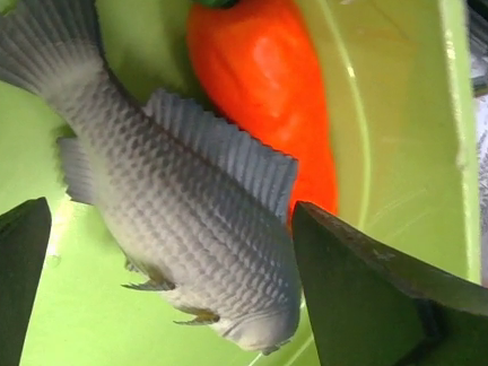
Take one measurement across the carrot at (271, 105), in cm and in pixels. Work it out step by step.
Actual size ≈ 3.5 cm
Opposite edges: (230, 118), (323, 90)
Size in the image = √((323 − 230)² + (118 − 90)²) = 97 px
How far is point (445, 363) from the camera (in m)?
0.065
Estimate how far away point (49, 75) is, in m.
0.160
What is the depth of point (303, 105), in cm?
17.2
